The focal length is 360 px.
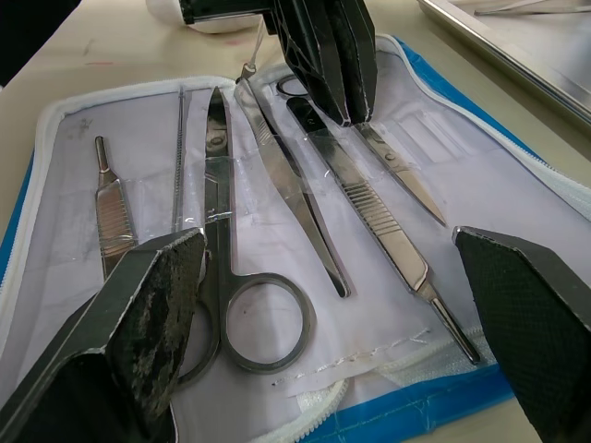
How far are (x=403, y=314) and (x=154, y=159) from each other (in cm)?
10.1

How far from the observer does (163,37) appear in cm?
23.2

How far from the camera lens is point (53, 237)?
0.11 meters

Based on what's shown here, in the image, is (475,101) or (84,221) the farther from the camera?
(475,101)

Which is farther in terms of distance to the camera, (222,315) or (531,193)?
(531,193)

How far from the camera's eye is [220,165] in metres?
0.13

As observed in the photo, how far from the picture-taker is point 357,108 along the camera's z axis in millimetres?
139

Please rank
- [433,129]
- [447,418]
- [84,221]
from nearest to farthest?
[447,418] → [84,221] → [433,129]

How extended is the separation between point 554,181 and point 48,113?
206 millimetres

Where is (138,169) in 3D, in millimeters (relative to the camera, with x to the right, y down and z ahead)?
(-57, -18, 131)

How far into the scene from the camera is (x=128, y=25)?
0.25m

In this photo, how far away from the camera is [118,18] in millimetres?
264

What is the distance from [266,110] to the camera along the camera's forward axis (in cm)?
15.7

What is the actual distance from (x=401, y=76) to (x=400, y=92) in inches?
0.54

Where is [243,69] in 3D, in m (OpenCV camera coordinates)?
(-0.027, -0.077, 0.185)

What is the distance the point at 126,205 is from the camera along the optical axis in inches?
4.72

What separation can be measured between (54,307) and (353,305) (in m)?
0.08

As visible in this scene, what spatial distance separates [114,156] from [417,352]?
4.87 inches

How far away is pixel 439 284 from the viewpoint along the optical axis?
0.317 ft

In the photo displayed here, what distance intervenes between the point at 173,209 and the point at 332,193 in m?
0.05

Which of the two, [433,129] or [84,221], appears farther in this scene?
[433,129]

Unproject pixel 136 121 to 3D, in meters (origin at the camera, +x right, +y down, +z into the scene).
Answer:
(-0.068, -0.042, 0.152)

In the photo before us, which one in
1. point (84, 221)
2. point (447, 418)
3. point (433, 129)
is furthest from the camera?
point (433, 129)
